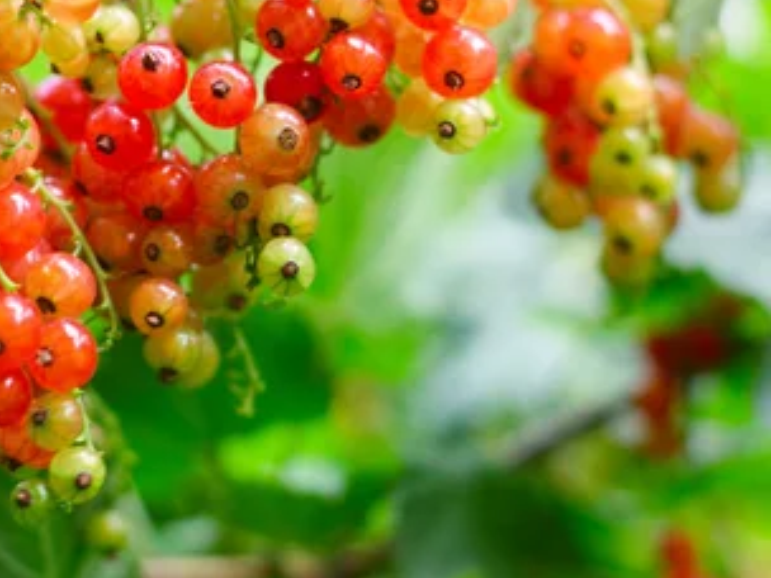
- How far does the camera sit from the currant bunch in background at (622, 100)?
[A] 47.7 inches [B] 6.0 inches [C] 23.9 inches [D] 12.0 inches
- D
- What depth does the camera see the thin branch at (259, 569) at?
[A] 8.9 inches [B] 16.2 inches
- B
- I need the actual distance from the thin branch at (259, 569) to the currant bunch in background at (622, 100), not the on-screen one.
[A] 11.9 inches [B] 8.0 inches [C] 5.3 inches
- C
